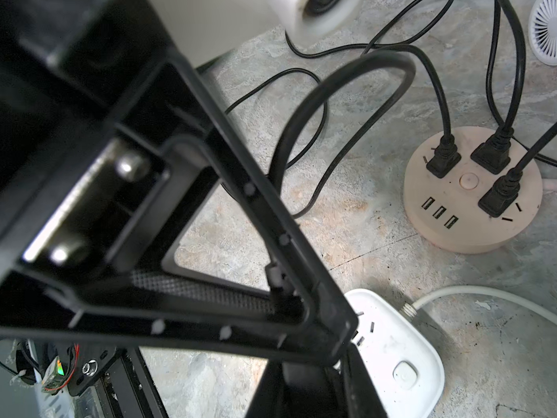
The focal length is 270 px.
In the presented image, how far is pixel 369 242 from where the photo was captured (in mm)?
263

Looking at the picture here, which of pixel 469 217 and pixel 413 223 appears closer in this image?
pixel 469 217

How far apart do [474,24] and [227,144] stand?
40.2 centimetres

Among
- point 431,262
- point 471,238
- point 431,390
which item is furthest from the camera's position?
point 431,262

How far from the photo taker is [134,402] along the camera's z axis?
0.964ft

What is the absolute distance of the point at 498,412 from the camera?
185 millimetres

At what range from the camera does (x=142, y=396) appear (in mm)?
298

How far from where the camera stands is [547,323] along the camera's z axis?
190mm

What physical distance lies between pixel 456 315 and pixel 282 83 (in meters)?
0.335

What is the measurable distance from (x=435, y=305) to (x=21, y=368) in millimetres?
443

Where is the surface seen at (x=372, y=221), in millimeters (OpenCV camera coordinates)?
(100, 12, 269)

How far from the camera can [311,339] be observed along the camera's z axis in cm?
7.4

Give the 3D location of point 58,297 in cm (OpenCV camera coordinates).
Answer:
(-4.1, 1.5, 5.6)

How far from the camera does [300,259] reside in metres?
0.070

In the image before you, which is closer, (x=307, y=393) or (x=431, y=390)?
(x=307, y=393)

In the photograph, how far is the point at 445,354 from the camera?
21.0 centimetres

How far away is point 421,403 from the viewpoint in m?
0.183

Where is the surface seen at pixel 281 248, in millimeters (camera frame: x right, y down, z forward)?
(1, 9, 68)

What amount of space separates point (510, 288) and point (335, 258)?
154 mm

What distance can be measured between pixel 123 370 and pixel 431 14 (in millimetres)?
545

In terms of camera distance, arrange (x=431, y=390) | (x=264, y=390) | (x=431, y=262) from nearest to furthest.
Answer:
1. (x=264, y=390)
2. (x=431, y=390)
3. (x=431, y=262)

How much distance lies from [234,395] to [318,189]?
0.210 meters

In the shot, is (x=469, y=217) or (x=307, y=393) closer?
(x=307, y=393)
